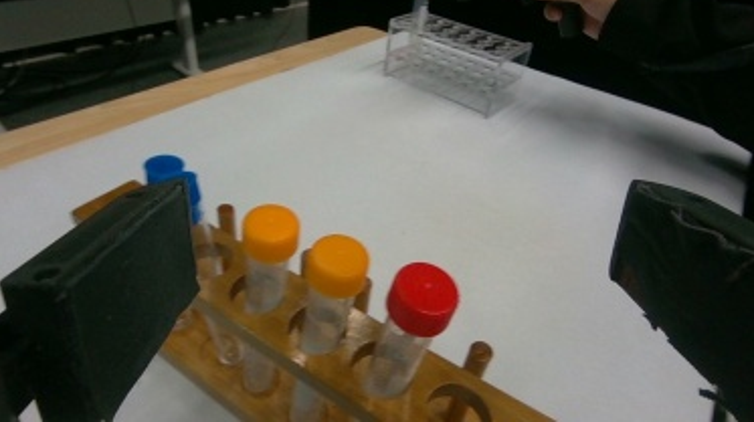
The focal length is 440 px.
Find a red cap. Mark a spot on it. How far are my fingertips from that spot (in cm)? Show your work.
Where the fingertips would meet: pixel (399, 209), depth ≈ 11.4 cm
Red cap: pixel (423, 299), depth ≈ 13.0 cm
Ahead = object depth − fingertip depth = 13.0 − 11.4 = 1.6 cm
Right of the fingertips ≈ 0.9 cm
Down from the fingertips ≈ 2.8 cm
Total distance = √(ahead² + right² + down²) = √(1.6² + 0.9² + 2.8²) = 3.3 cm
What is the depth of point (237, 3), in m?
2.423
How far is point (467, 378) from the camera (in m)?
0.161
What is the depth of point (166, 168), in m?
0.187
